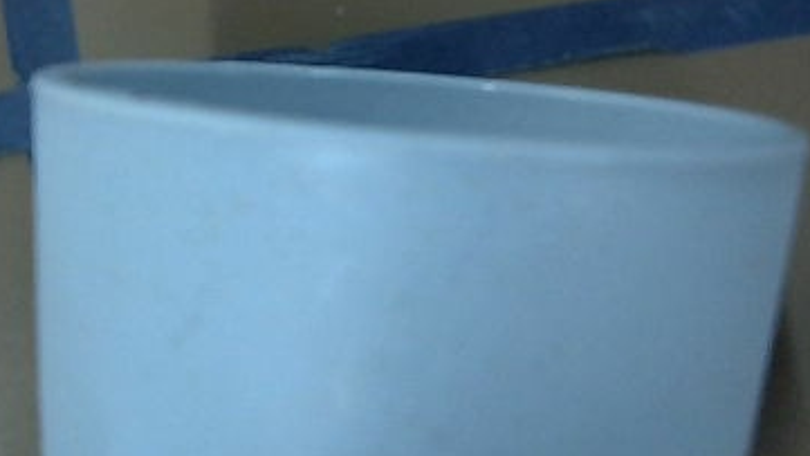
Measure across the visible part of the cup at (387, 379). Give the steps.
True size ≈ 8.5 cm
Opposite edges: (39, 379), (761, 379)
Size in the image = 761 - 39 = 722 px
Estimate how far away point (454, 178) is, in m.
0.09
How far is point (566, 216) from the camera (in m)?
0.10
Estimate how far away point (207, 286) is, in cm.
9.5
